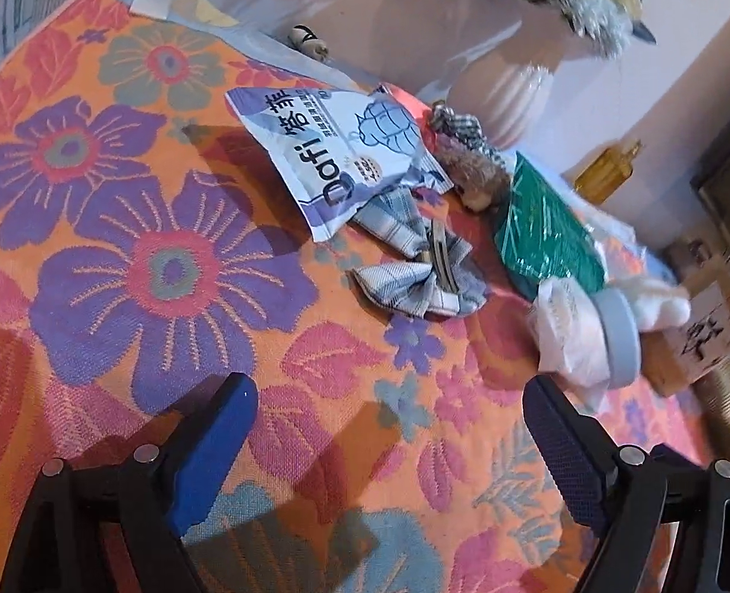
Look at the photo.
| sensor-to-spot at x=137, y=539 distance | 0.048 metres |
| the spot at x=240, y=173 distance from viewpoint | 0.174 metres |
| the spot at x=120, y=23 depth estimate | 0.171 metres |
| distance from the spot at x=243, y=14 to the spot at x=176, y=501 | 0.430 metres |
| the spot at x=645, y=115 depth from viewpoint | 0.386 metres |
